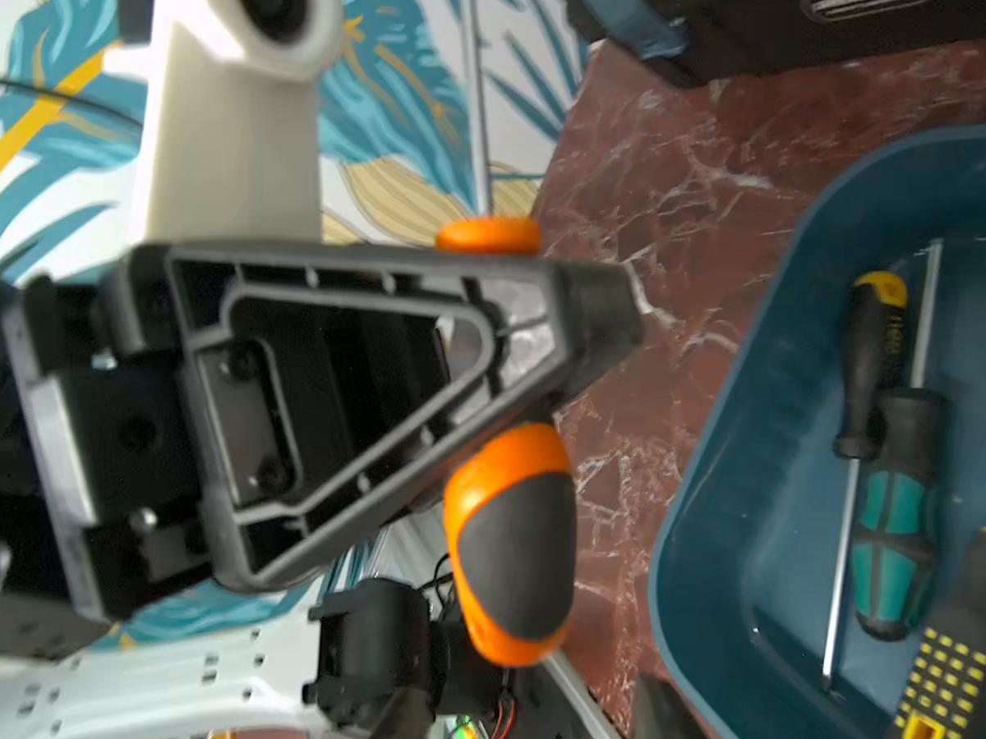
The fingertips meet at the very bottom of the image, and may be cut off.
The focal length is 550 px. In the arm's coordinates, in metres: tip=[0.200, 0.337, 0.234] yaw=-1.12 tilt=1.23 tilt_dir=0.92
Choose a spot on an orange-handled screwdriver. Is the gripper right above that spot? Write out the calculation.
Orange-handled screwdriver: at (511, 556)
Spot straight below the gripper: (960, 731)
Gap right in the picture ≈ 0.007 m (measured parallel to the ground, though from here the point appears left of the landing spot)
Gap up in the picture ≈ 0.021 m
Picture right, in the arm's axes = (cos(yaw), sin(yaw)) = (cos(-1.12), sin(-1.12)) = (0.436, -0.900)
Picture up, in the arm's axes = (-sin(yaw), cos(yaw)) = (0.900, 0.436)
Move = gap right × picture right + gap up × picture up = 0.007 × (0.436, -0.900) + 0.021 × (0.900, 0.436) = (0.022, 0.003) m
New position = tip + move = (0.200, 0.337) + (0.022, 0.003) = (0.222, 0.340) m
Length of the move = √(0.022² + 0.003²) = 0.022 m
Lined up (within 0.02 m)? 0.022 ≥ 0.02, so no
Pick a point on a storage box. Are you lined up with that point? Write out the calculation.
Storage box: at (704, 461)
Spot straight below the gripper: (960, 731)
Gap right in the picture ≈ -0.061 m
Gap up in the picture ≈ 0.108 m
Picture right, in the arm's axes = (cos(yaw), sin(yaw)) = (cos(-1.12), sin(-1.12)) = (0.436, -0.900)
Picture up, in the arm's axes = (-sin(yaw), cos(yaw)) = (0.900, 0.436)
Move = gap right × picture right + gap up × picture up = -0.061 × (0.436, -0.900) + 0.108 × (0.900, 0.436) = (0.071, 0.102) m
New position = tip + move = (0.200, 0.337) + (0.071, 0.102) = (0.271, 0.439) m
Length of the move = √(0.071² + 0.102²) = 0.124 m
Lined up (within 0.02 m)? 0.124 ≥ 0.02, so no
